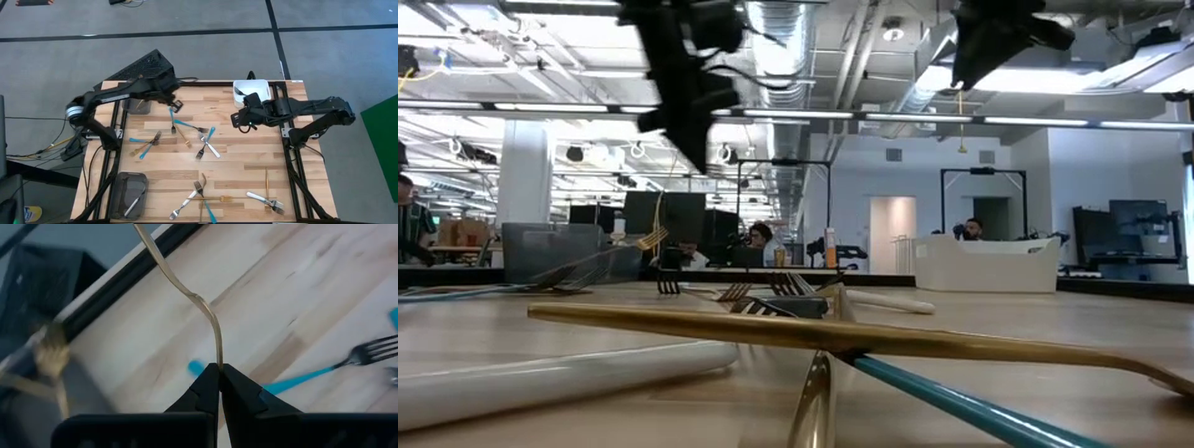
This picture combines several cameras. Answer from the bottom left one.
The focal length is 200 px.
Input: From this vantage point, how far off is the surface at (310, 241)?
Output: 27.7cm
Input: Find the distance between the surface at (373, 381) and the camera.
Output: 24.6cm
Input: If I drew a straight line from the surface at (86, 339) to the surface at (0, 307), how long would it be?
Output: 55.6cm
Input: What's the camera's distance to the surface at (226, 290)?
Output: 27.8cm
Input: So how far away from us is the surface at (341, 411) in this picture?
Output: 24.4cm
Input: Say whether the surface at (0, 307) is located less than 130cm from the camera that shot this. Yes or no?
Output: yes
